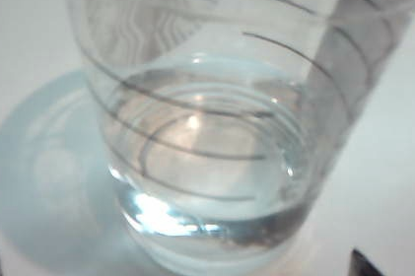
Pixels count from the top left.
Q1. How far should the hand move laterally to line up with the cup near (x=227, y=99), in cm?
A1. Right 1.3 centimeters

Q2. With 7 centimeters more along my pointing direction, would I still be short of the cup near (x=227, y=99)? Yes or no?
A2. Yes

